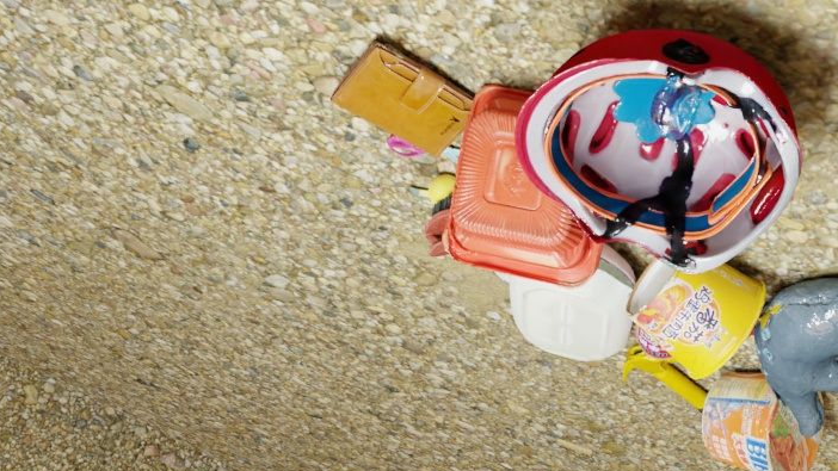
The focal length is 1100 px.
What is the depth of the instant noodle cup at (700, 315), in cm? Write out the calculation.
Edges: (741, 271), (661, 359)
True size ~ 13.5 cm
Apparent size = sqrt((741 - 661)**2 + (359 - 271)**2) = 119 px
Distance from the camera = focal length * true size / apparent size = 1100 * 13.5 / 119 = 124.8 cm
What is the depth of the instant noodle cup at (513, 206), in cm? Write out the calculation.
Edges: (523, 90), (523, 278)
True size ~ 18.2 cm
Apparent size = 278 - 90 = 188 px
Distance from the camera = focal length * true size / apparent size = 1100 * 18.2 / 188 = 106.5 cm
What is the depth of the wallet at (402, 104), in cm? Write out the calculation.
Edges: (351, 66), (463, 127)
True size ~ 13.2 cm
Apparent size = sqrt((463 - 351)**2 + (127 - 66)**2) = 128 px
Distance from the camera = focal length * true size / apparent size = 1100 * 13.2 / 128 = 113.4 cm
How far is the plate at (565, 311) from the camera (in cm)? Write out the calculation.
Edges: (513, 318), (629, 318)
True size ~ 14.6 cm
Apparent size = 629 - 513 = 116 px
Distance from the camera = focal length * true size / apparent size = 1100 * 14.6 / 116 = 138.4 cm
